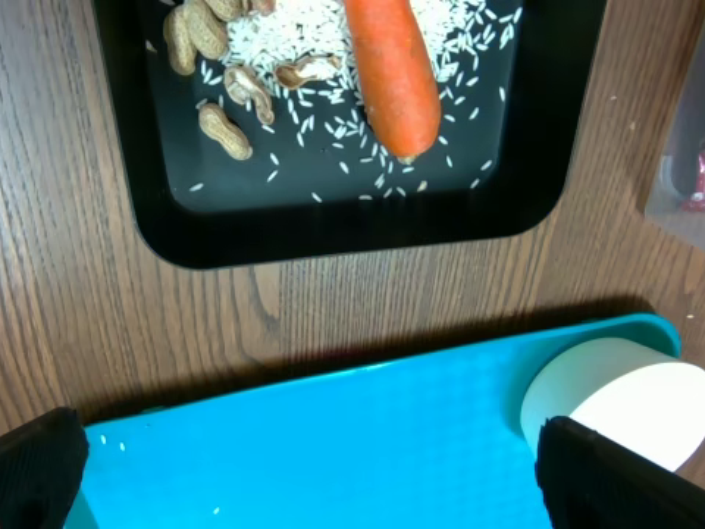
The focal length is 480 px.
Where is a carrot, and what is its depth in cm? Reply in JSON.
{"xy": [394, 65], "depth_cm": 18.7}
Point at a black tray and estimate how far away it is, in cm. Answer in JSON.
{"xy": [257, 221], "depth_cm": 22.9}
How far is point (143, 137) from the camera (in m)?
0.191
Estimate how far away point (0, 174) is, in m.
0.205
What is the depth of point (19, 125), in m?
0.198
